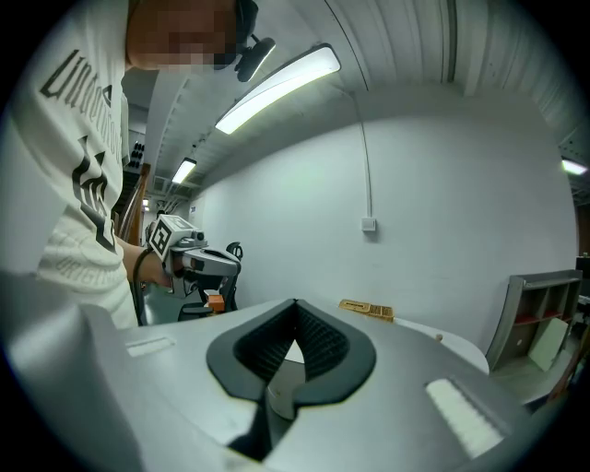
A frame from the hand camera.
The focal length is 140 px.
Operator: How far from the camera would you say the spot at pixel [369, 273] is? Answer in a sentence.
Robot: From where the picture was taken, the spot at pixel [369, 273] is about 853 mm away.
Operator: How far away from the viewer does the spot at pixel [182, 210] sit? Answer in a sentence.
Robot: Along the camera's viewing axis, the spot at pixel [182, 210] is 4001 mm out.
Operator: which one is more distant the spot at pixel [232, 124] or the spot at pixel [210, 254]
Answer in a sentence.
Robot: Out of the spot at pixel [232, 124] and the spot at pixel [210, 254], the one further from the camera is the spot at pixel [232, 124].
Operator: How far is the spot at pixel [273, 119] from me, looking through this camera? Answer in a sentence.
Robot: The depth of the spot at pixel [273, 119] is 1421 mm.
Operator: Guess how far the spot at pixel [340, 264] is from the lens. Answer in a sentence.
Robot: From the viewpoint of this photo, the spot at pixel [340, 264] is 974 mm away.
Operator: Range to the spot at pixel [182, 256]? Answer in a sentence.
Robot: In this image, the depth of the spot at pixel [182, 256] is roughly 227 mm.
